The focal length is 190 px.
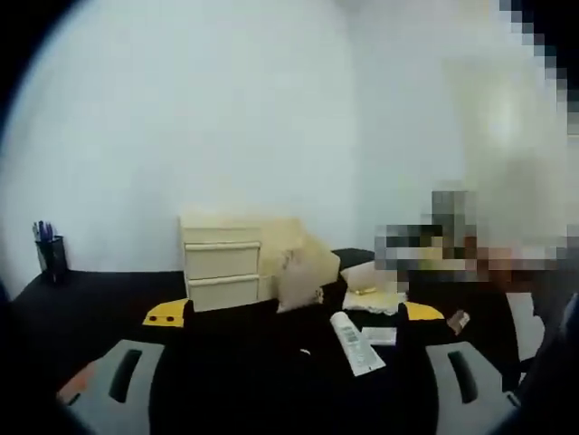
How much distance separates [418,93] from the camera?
0.541 m

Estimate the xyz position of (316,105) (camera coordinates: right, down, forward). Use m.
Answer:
(0.088, -0.438, 0.656)

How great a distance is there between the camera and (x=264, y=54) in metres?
0.490

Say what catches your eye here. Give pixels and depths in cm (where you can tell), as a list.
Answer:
- beige pouch (294, 281): 31.8 cm
- black tabletop (90, 299)

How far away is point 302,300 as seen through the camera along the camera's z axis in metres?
0.316

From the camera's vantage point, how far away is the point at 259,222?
1.816ft

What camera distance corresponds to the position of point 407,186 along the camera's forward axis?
2.125 feet

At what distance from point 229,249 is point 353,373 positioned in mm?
252

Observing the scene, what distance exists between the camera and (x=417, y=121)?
1.888ft

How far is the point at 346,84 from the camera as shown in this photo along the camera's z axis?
751mm

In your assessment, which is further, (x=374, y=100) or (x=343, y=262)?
(x=374, y=100)

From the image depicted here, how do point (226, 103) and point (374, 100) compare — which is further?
point (374, 100)

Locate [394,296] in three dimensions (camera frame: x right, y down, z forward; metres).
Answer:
(0.202, 0.156, 0.323)

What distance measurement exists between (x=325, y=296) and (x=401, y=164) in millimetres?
598

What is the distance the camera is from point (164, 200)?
391 mm

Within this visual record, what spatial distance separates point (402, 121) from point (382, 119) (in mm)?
100

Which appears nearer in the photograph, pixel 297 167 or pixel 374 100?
pixel 297 167

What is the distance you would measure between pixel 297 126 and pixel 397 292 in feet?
1.911
